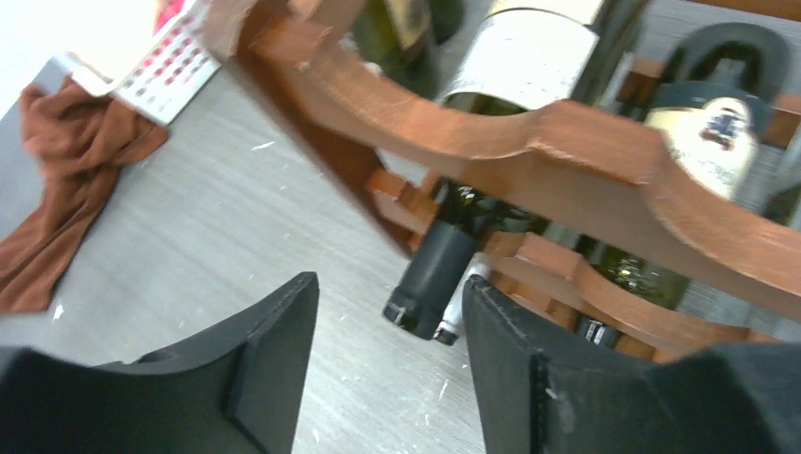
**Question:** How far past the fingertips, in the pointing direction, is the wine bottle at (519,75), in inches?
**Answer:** 3.5 in along the approach axis.

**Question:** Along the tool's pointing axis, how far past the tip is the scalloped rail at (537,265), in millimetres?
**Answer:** 30 mm forward.

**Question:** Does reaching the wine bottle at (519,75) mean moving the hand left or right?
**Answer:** Right, that's it.

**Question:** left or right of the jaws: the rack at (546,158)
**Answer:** It's right for the rack at (546,158).

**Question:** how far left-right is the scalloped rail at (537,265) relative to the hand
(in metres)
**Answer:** Just about 0.070 m right.

